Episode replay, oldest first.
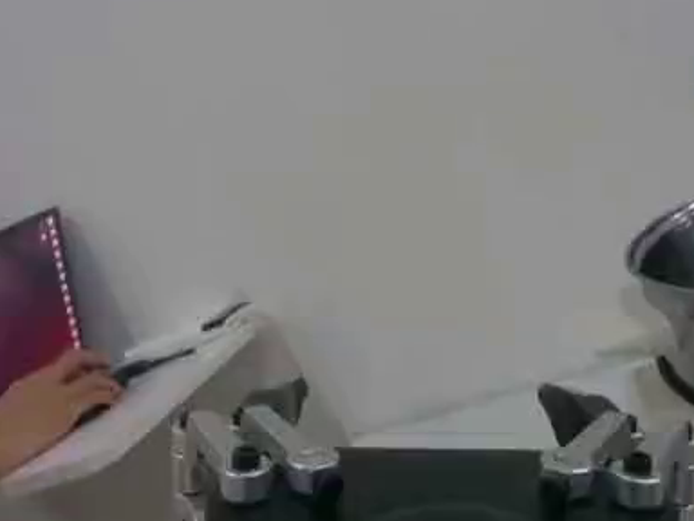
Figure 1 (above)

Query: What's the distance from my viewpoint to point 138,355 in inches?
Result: 31.6 inches
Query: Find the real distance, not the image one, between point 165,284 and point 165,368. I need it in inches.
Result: 7.4 inches
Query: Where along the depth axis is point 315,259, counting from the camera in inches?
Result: 31.5 inches
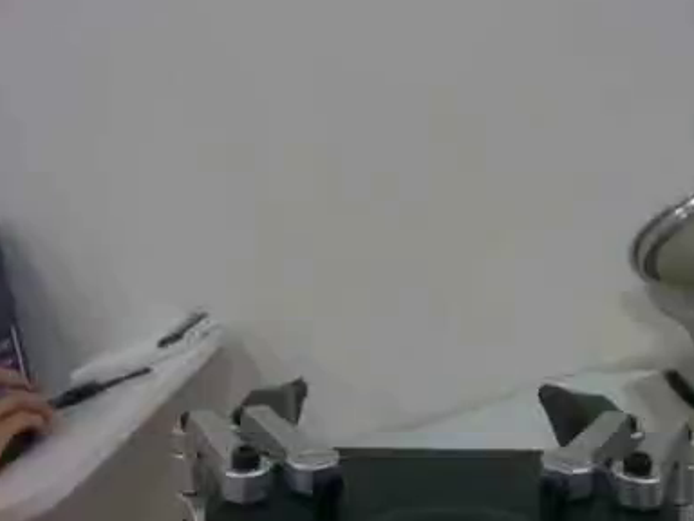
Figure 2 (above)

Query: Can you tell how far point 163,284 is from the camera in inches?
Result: 31.4 inches
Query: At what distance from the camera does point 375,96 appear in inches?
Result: 26.6 inches
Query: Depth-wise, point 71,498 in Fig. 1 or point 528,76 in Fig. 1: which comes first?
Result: point 528,76 in Fig. 1
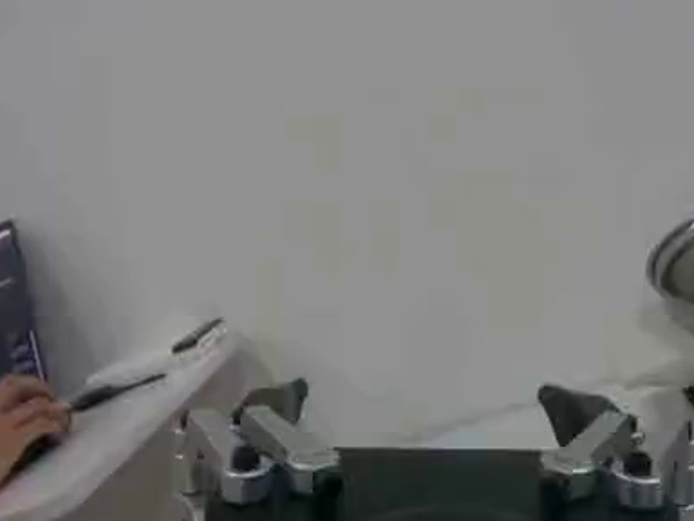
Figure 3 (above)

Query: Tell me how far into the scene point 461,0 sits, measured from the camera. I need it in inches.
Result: 24.8 inches
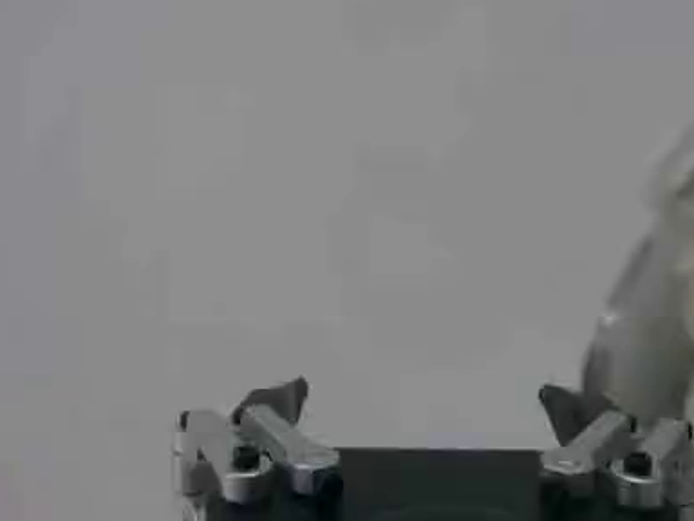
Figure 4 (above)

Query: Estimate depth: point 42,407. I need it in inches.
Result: 25.1 inches
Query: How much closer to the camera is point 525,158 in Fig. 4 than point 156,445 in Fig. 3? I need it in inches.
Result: 10.7 inches
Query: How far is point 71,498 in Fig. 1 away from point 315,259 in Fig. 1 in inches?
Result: 24.3 inches
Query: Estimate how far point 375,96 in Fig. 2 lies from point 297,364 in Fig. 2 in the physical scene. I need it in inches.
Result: 13.7 inches
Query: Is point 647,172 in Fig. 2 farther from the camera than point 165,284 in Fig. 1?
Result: no
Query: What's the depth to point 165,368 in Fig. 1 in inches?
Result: 28.5 inches
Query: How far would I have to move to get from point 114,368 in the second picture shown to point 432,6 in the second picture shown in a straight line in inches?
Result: 21.6 inches
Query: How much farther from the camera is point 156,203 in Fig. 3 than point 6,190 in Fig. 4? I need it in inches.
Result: 5.7 inches
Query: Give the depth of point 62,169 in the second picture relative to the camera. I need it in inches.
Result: 31.3 inches
